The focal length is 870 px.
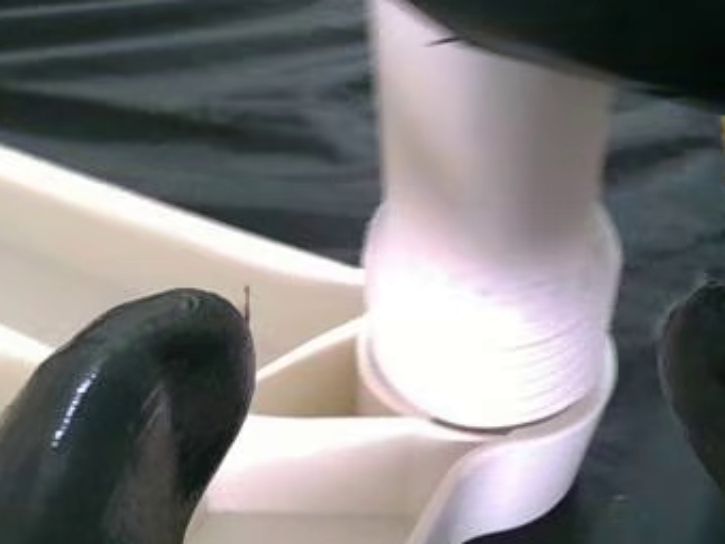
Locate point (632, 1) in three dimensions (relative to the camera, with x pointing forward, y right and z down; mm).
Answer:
(63, 20, -20)

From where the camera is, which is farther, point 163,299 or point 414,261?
point 414,261

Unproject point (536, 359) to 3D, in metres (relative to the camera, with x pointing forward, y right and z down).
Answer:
(0.173, 0.035, 0.017)

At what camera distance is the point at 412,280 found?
169 millimetres

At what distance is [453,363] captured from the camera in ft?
0.571

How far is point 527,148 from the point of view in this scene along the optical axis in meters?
0.142

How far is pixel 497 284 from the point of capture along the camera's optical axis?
16.3 centimetres

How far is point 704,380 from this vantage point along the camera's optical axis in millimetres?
92

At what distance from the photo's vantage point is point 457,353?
0.567ft

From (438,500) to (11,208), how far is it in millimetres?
163

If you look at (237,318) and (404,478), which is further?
(404,478)

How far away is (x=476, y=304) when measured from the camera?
166mm

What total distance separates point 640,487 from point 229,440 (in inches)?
6.02

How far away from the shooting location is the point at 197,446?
8.7cm

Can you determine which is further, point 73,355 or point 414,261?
point 414,261

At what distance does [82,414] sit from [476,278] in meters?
0.104

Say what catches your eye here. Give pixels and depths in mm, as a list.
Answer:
- corner socket (491, 246): 157 mm

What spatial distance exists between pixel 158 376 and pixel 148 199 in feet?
0.681
